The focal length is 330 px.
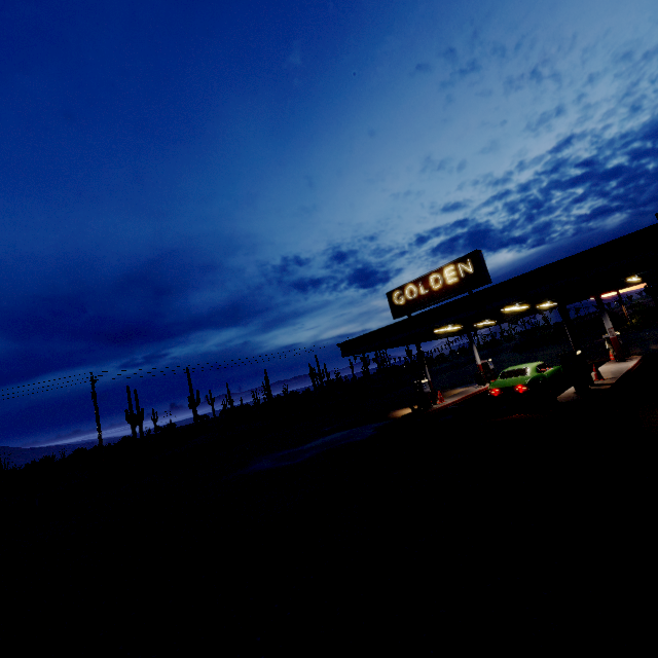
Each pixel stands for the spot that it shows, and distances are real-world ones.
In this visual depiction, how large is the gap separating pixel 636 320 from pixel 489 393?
33.7 m

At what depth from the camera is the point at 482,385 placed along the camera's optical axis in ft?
71.9

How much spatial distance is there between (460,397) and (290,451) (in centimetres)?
1020

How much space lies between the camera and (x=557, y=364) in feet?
82.0

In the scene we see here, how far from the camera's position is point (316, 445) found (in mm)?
16078

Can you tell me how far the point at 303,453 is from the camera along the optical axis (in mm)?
14914

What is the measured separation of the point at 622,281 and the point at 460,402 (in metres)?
10.6

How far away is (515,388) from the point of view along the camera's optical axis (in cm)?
1370

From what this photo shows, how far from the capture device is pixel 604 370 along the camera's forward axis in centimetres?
1612

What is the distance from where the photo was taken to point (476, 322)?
66.7 ft

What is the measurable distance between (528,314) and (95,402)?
3621 centimetres

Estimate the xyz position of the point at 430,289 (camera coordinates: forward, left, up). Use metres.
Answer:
(16.30, -5.02, 1.96)

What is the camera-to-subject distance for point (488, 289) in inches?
476

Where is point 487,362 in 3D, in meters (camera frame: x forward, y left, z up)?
(23.08, -11.14, -2.34)

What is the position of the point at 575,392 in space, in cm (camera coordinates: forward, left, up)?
(1263, -945, -243)

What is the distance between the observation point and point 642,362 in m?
17.0
